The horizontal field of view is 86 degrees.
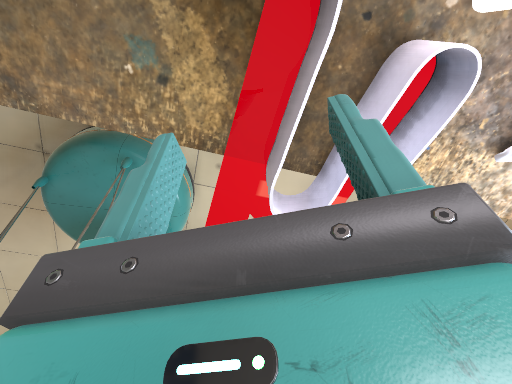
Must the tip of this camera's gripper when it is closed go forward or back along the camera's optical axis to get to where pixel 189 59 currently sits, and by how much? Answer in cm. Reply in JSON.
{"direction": "forward", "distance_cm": 12.1}

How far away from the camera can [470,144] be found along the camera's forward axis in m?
0.324

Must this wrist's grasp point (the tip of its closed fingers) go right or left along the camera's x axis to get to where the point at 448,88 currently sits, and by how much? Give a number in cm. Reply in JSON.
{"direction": "right", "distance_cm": 18.1}

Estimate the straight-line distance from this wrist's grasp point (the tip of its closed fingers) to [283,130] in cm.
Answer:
14.1

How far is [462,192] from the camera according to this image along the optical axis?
60mm

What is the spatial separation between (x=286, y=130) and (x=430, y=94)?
150mm

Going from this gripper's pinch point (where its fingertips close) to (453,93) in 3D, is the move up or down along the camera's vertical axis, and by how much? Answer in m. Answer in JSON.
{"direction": "up", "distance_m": 0.056}

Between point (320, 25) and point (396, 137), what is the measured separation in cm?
14.3

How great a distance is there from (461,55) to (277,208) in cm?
21.7

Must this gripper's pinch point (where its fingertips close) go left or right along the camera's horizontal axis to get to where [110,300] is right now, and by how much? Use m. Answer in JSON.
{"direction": "left", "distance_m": 0.029}

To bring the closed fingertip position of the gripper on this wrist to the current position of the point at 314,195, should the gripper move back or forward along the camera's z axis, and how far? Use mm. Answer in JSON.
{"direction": "forward", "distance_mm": 177}

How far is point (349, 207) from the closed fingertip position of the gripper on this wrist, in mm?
95

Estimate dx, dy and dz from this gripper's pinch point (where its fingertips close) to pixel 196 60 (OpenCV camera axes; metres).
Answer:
(-0.056, -0.096, 0.122)

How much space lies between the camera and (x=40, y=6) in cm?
24.6

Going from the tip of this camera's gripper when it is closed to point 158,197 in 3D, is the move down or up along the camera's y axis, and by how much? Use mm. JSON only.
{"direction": "down", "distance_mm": 35}

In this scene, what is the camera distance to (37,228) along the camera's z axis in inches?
51.82

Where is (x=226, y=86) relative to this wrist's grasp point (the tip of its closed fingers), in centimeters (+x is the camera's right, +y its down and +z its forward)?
(-2.8, -7.6, 13.5)

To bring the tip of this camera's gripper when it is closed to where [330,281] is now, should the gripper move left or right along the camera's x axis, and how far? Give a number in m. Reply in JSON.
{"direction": "right", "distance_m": 0.017}

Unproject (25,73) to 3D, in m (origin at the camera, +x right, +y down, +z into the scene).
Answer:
(-0.228, -0.117, 0.274)

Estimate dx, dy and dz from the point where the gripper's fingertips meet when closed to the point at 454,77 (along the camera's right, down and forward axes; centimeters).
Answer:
(18.3, -7.1, 10.2)
